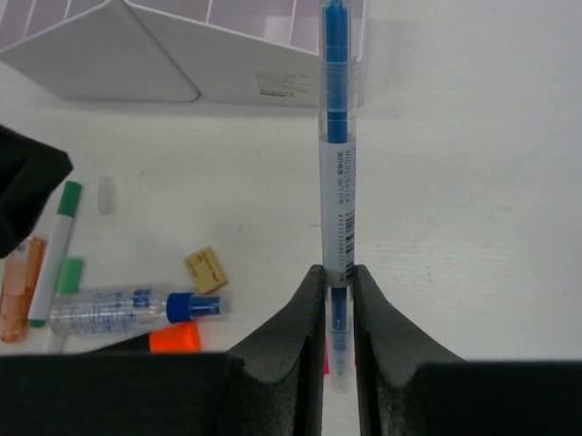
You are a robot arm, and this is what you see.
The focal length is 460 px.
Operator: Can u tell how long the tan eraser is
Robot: Approx. 1.4 inches
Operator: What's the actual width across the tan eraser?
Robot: Approx. 1.0 inches
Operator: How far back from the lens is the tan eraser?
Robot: Approx. 14.1 inches
